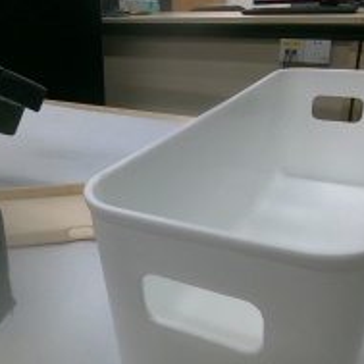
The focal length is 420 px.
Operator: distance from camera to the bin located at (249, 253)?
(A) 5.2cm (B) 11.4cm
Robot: (B) 11.4cm
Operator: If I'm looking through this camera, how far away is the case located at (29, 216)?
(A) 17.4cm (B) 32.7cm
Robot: (B) 32.7cm
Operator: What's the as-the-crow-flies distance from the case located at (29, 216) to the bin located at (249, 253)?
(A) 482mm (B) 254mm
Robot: (B) 254mm
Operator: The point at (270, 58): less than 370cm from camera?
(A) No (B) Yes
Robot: (B) Yes
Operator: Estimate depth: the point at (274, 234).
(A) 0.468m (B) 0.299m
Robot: (B) 0.299m
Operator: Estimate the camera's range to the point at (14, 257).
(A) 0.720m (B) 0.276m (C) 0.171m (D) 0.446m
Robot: (B) 0.276m
